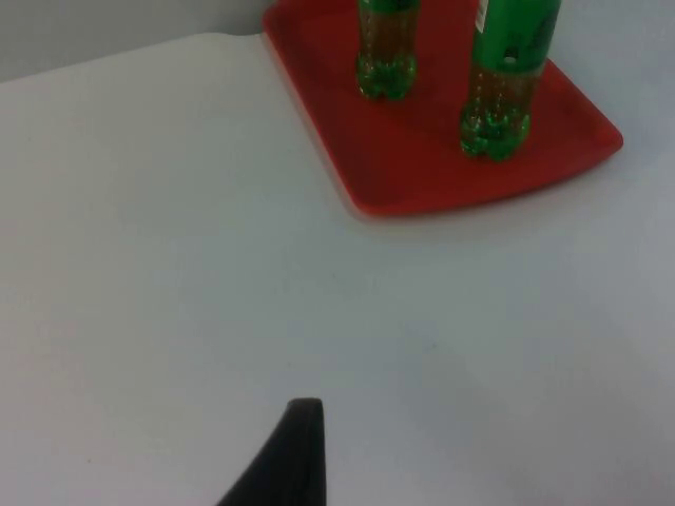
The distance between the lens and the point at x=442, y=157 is 23.1 inches.
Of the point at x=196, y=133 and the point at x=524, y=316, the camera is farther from the point at x=196, y=133.
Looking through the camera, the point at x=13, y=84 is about 26.2 inches away.
